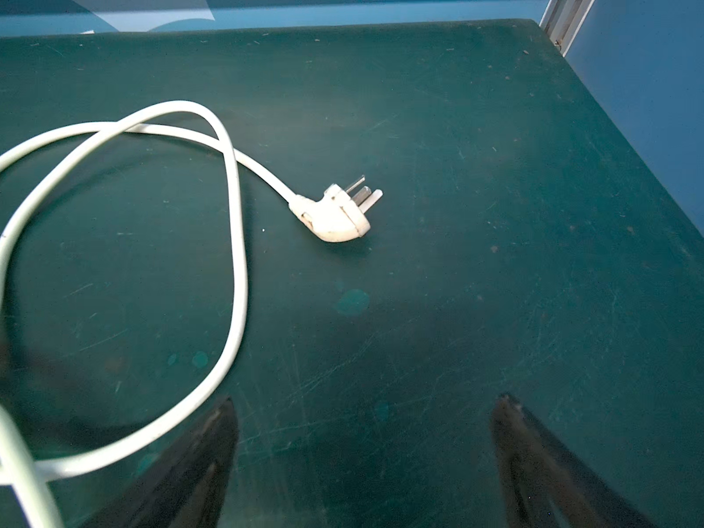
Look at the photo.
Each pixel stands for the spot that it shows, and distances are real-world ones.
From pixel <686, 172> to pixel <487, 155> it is 146mm.
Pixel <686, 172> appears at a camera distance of 215mm.
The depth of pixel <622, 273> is 189mm.
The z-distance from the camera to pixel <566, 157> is 239mm.
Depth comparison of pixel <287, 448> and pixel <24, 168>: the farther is pixel <24, 168>.
